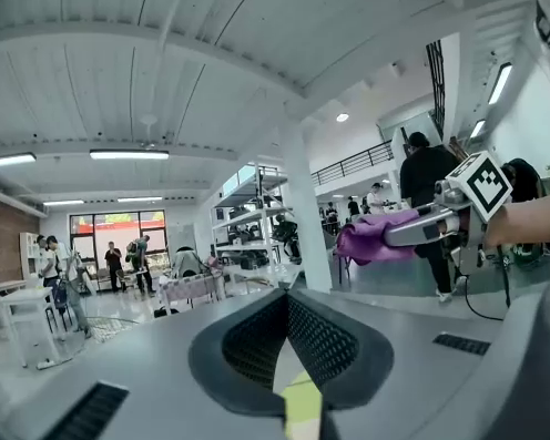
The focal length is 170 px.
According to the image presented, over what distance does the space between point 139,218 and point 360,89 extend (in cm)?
974.2

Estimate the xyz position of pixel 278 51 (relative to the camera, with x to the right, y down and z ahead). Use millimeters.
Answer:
(4, -1652, 1188)

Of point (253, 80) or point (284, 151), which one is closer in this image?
point (253, 80)

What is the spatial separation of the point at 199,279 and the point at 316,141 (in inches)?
310.42

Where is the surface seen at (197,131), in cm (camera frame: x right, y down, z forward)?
(-123.2, -136.7, 231.5)

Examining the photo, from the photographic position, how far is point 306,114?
6.388 ft

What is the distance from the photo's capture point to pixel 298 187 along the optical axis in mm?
1983

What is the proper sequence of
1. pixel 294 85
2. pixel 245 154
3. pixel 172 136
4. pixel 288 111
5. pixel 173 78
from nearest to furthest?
pixel 173 78 < pixel 294 85 < pixel 288 111 < pixel 172 136 < pixel 245 154

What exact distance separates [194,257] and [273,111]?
2313mm

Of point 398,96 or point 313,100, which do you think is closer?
point 313,100

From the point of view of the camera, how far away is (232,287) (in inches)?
135.92

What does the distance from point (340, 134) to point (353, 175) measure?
2.030 m

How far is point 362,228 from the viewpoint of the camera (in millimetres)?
215

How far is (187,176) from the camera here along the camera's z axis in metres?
3.991

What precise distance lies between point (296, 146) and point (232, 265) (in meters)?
2.368

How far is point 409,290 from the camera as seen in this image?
4.414 feet

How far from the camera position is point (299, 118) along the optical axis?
202.2 cm

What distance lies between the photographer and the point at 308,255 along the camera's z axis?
1946mm

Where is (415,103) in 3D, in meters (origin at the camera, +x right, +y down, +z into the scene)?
(5.699, -4.715, 4.544)

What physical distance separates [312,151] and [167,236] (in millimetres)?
7306

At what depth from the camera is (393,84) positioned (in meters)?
4.614

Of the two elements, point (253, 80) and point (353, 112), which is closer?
point (253, 80)

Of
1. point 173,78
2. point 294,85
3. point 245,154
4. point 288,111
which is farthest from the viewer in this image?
point 245,154
